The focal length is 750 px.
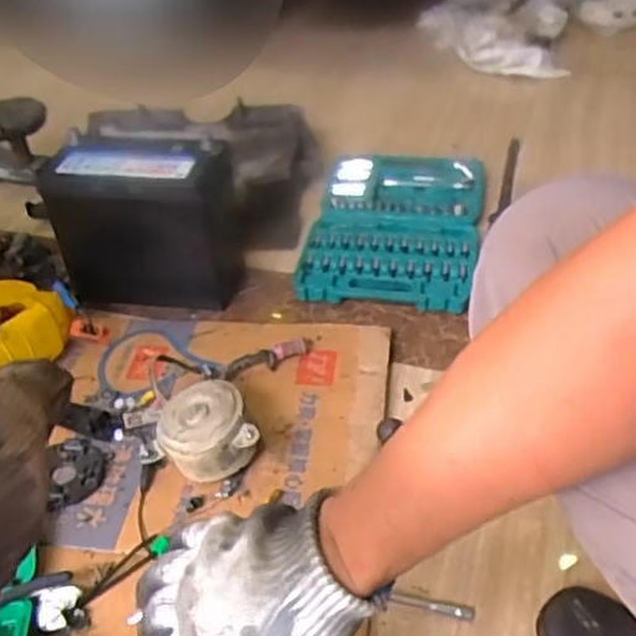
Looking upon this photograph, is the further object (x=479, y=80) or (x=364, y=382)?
(x=479, y=80)

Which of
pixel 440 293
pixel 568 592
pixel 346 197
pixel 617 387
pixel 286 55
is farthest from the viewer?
pixel 286 55

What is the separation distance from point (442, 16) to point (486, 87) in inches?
10.49

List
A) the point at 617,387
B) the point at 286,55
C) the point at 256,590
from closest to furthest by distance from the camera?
the point at 617,387, the point at 256,590, the point at 286,55

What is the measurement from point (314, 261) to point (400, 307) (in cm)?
15.1

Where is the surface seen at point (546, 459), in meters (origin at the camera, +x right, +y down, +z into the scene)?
(0.105, 0.066, 0.346)

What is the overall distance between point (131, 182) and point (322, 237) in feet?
1.17

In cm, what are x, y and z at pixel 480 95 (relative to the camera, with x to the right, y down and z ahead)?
(36.3, -49.6, 172.4)

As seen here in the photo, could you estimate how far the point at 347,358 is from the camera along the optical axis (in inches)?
37.22

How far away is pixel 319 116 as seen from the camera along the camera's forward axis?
1532 millimetres

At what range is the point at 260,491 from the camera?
0.79 m

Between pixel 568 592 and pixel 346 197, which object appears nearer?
pixel 568 592

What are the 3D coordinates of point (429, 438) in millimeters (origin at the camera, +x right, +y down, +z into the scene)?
(55, 60, 368)

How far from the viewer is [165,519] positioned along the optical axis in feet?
2.50

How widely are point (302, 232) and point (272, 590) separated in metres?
0.95

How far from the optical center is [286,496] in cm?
78.2

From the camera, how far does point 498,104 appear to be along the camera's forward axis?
1.69 m

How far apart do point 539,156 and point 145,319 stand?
0.87 m

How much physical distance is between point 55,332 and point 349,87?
0.97 m

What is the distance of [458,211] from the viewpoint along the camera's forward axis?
1.22 metres

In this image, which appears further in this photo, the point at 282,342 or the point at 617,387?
the point at 282,342

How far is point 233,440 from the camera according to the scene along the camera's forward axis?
0.76 metres

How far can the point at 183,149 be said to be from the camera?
3.293 ft
